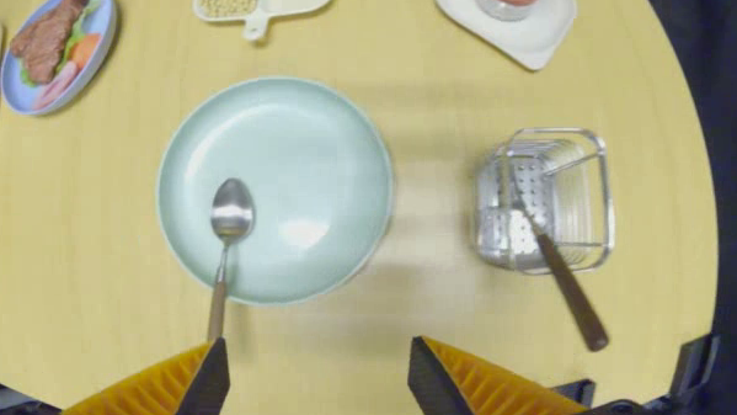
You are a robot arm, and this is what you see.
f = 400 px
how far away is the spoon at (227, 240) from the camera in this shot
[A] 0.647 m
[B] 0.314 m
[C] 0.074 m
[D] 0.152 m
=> [B]
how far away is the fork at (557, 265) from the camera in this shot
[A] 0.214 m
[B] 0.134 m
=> [A]
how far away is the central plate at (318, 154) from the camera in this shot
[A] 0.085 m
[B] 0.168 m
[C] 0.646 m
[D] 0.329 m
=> [D]
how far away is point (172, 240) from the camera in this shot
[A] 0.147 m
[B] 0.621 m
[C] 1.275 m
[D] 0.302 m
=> [D]
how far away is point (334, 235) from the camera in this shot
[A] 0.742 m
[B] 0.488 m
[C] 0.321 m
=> [C]
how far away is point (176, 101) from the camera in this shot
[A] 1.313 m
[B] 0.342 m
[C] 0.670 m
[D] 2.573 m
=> [B]
